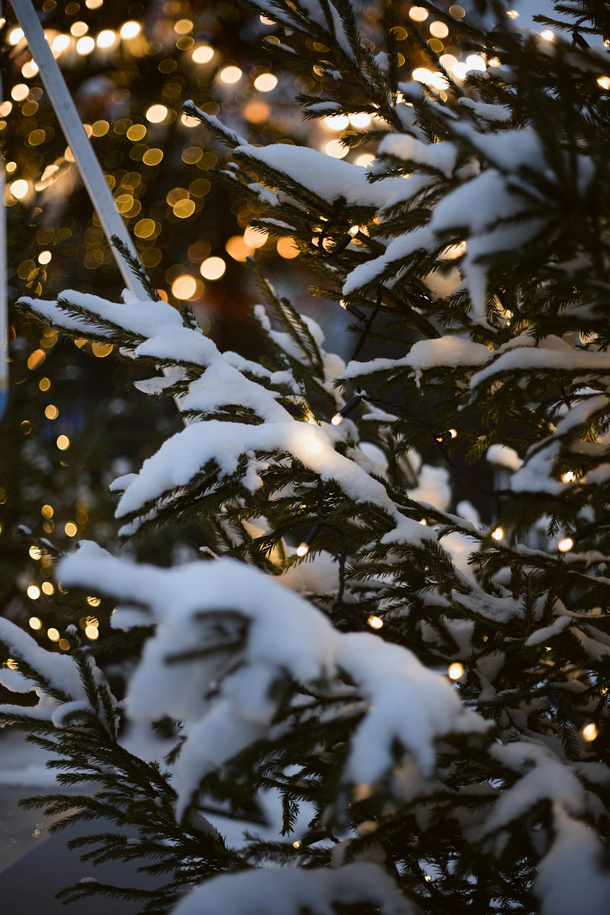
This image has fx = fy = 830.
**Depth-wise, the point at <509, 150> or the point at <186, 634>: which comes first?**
Pretty sure it's the point at <186, 634>.

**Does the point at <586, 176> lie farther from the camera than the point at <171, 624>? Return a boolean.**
true

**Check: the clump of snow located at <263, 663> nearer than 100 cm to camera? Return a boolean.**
true

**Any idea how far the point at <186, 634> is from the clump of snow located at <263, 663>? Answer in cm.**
Close to 6.1 cm.

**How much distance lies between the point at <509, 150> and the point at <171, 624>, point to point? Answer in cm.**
Roughly 46.1 cm.

